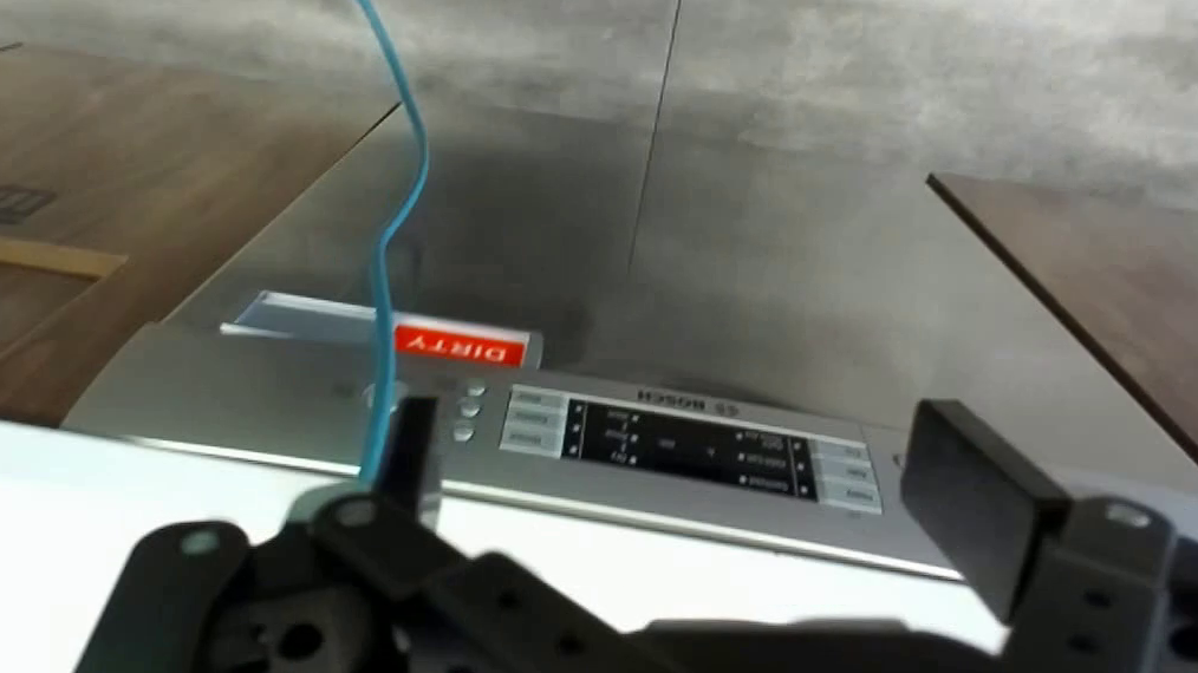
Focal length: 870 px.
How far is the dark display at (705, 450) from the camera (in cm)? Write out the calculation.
Real span: about 11.3 cm
Edges: (567, 427), (812, 469)
Apparent span = sqrt((812 - 567)^2 + (469 - 427)^2) = 249 px
Distance from the camera = focal length * real span / apparent span = 870 * 11.3 / 249 = 39.5 cm
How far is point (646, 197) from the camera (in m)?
0.784
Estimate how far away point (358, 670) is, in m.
0.118
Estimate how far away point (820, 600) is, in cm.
34.2
